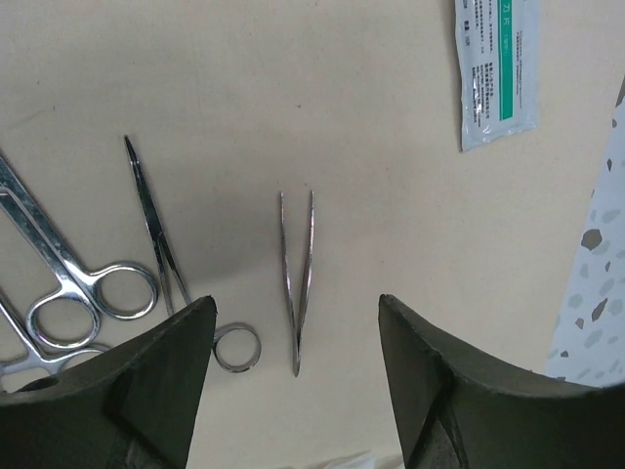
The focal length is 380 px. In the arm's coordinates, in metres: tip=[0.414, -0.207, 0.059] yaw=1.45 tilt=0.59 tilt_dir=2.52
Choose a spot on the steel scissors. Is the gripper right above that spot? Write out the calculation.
Steel scissors: pixel (79, 283)
Spot straight below the gripper: (275, 262)
Error right in the picture ~ -0.084 m
Error up in the picture ~ 0.001 m
Picture right, in the arm's axes = (cos(yaw), sin(yaw)) = (cos(1.45), sin(1.45)) = (0.121, 0.993)
Picture up, in the arm's axes = (-sin(yaw), cos(yaw)) = (-0.993, 0.121)
Move = error right * picture right + error up * picture up = -0.084 * (0.121, 0.993) + 0.001 * (-0.993, 0.121) = (-0.011, -0.083) m
New position = tip + move = (0.414, -0.207) + (-0.011, -0.083) = (0.403, -0.290) m
Distance to move = sqrt((-0.011)**2 + (-0.083)**2) = 0.084 m
Lined up (within 0.02 m)? 0.084 >= 0.02, so no
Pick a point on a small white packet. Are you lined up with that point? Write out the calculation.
Small white packet: pixel (495, 29)
Spot straight below the gripper: (275, 262)
Error right in the picture ~ 0.108 m
Error up in the picture ~ 0.107 m
Picture right, in the arm's axes = (cos(yaw), sin(yaw)) = (cos(1.45), sin(1.45)) = (0.121, 0.993)
Picture up, in the arm's axes = (-sin(yaw), cos(yaw)) = (-0.993, 0.121)
Move = error right * picture right + error up * picture up = 0.108 * (0.121, 0.993) + 0.107 * (-0.993, 0.121) = (-0.093, 0.120) m
New position = tip + move = (0.414, -0.207) + (-0.093, 0.120) = (0.321, -0.087) m
Distance to move = sqrt((-0.093)**2 + 0.120**2) = 0.152 m
Lined up (within 0.02 m)? 0.152 >= 0.02, so no
